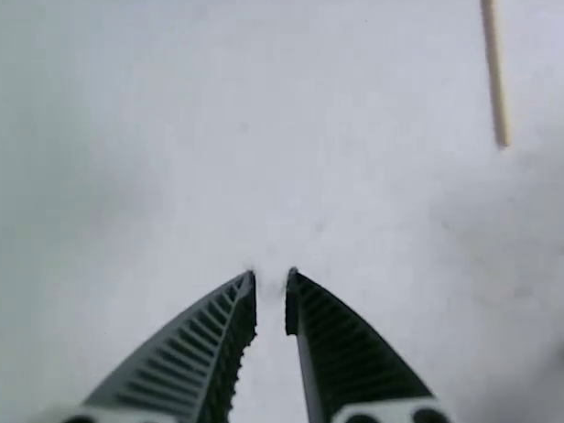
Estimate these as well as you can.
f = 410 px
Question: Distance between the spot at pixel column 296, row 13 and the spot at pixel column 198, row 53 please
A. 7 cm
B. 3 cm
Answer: A.

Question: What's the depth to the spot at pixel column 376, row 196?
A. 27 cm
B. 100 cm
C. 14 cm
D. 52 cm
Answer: A.

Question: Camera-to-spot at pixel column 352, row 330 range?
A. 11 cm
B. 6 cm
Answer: A.

